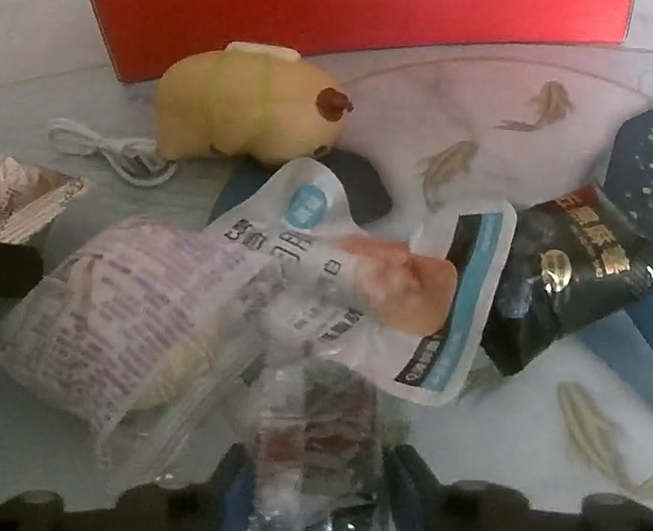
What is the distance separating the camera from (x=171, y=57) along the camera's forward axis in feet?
1.010

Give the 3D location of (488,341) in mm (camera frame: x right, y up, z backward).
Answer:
(45, -21, -168)

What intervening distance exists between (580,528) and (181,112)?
8.11 inches

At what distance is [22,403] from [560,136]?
24.1cm

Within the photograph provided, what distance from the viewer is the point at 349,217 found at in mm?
229

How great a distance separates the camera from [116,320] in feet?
0.524

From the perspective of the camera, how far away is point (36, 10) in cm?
42.3

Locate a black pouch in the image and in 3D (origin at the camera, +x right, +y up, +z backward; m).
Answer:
(573, 278), at (0.071, -0.003, -0.170)

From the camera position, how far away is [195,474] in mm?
173

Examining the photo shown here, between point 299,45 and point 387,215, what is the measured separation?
12.6cm

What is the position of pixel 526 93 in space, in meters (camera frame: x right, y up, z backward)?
(0.095, 0.083, -0.279)

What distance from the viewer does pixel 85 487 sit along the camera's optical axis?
17.2 centimetres

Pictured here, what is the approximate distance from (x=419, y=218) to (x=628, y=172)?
0.096 m

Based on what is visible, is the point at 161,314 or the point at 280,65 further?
the point at 280,65

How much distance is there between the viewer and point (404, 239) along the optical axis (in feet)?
0.739

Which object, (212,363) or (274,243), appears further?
(274,243)

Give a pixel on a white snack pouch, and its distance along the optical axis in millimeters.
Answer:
(340, 278), 192 millimeters

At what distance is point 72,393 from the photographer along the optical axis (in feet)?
0.533

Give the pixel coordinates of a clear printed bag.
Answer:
(140, 319)

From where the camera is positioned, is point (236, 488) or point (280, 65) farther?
point (280, 65)
